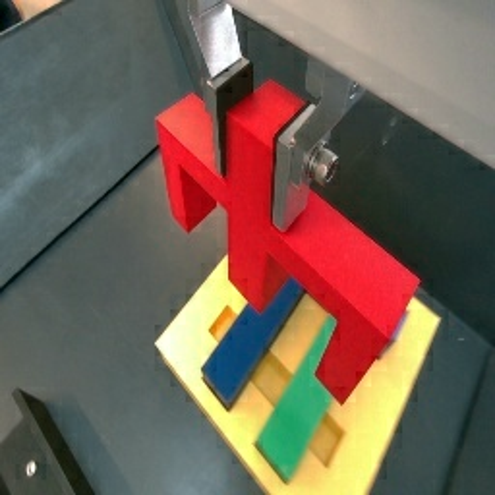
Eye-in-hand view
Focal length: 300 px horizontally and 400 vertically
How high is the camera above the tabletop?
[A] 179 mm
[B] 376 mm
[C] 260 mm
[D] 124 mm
[B] 376 mm
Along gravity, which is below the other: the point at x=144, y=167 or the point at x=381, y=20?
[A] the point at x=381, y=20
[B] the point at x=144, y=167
[B] the point at x=144, y=167
